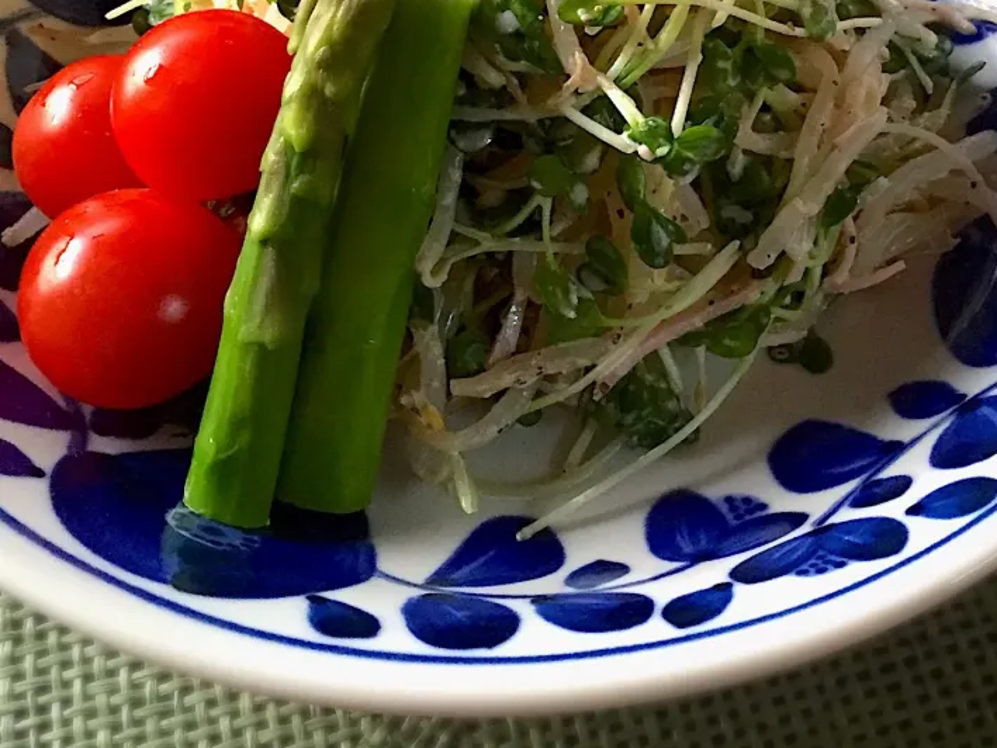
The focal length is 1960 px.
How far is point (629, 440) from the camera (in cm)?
29.3
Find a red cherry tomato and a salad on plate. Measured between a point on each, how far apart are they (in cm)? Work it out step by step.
Red cherry tomato: pixel (125, 297), depth ≈ 27.1 cm
Salad on plate: pixel (492, 144), depth ≈ 29.4 cm
Gap across the image ≈ 5.3 cm
Depth gap = 29.4 − 27.1 = 2.3 cm
Total distance = √(gap across the image² + depth gap²) = √(5.3² + 2.3²) = 5.8 cm
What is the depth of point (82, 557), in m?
0.249
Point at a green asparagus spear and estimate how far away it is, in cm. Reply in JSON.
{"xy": [301, 200], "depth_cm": 26.5}
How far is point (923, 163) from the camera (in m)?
0.314
